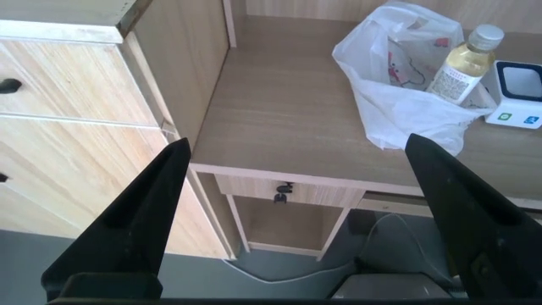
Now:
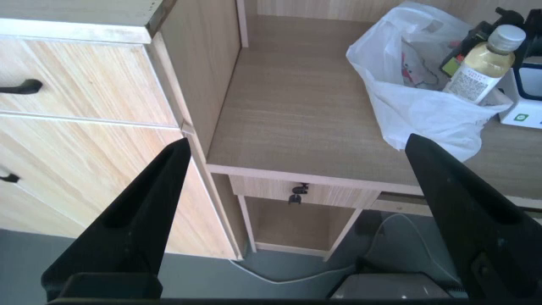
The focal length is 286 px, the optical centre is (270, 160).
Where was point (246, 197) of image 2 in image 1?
[234, 197]
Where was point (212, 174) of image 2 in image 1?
[198, 173]
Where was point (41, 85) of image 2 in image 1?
[20, 84]
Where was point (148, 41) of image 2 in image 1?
[120, 40]
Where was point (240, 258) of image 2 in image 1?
[233, 258]
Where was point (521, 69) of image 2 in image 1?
[505, 69]
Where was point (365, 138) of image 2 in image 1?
[350, 137]
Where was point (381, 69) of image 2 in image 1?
[368, 69]
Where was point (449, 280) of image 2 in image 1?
[443, 280]
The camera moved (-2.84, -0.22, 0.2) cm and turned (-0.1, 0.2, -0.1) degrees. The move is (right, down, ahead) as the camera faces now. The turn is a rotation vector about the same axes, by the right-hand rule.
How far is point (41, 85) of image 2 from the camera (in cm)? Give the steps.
Same point in image 1: (20, 84)
Lens distortion: small
Corrected for the turn = (20, 84) rotated by (0.1, -0.2, 0.1) degrees = (18, 83)
Shift in x = 18 - 41 = -23 px
Pixels from centre = 18 - 270 = -252 px
Depth = (focal length * move right - pixels from centre * move ahead) / shift = (286 * (-2.84) - (-252) * 0.2) / (-23) = (-812.24 - (-50.4)) / (-23) = -761.84 / (-23) = 33.1 cm
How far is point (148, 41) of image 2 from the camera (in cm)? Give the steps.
Same point in image 1: (120, 40)
Lens distortion: small
Corrected for the turn = (120, 40) rotated by (0.1, -0.2, 0.1) degrees = (119, 39)
Shift in x = 119 - 148 = -29 px
Pixels from centre = 119 - 270 = -151 px
Depth = (focal length * move right - pixels from centre * move ahead) / shift = (286 * (-2.84) - (-151) * 0.2) / (-29) = (-812.24 - (-30.2)) / (-29) = -782.04 / (-29) = 27.0 cm
